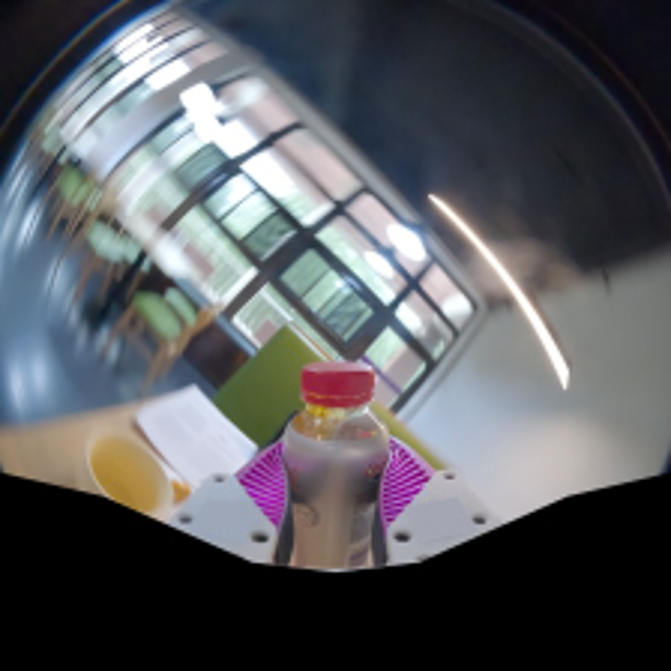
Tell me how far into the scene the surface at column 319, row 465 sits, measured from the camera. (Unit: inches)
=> 3.8 inches
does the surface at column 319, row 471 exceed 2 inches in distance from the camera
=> yes
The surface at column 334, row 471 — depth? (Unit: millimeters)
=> 96 millimeters
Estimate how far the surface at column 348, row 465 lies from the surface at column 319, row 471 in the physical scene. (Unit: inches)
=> 0.5 inches
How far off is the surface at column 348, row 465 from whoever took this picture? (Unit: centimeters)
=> 9.6 centimeters
